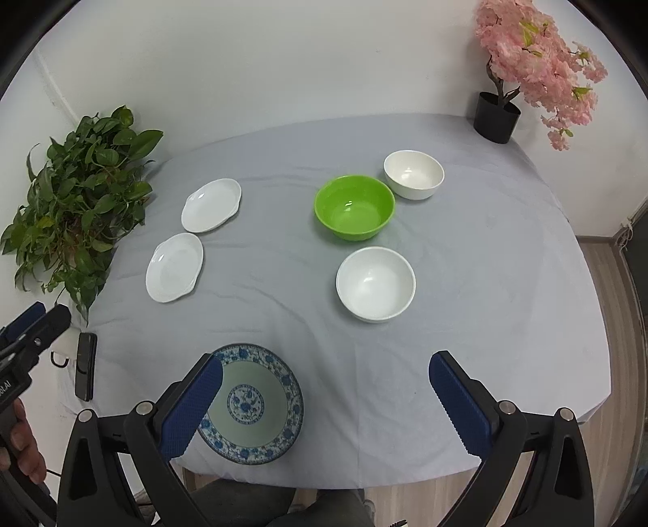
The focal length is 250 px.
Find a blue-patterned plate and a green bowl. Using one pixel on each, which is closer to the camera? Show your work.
Blue-patterned plate: at (253, 403), depth ≈ 29.6 cm
Green bowl: at (354, 207), depth ≈ 41.8 cm
Compare the depths: 29.6 < 41.8
Answer: blue-patterned plate
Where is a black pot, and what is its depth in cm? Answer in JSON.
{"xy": [496, 118], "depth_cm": 44.4}
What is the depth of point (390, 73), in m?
0.469
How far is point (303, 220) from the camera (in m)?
0.422
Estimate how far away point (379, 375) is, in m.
0.297
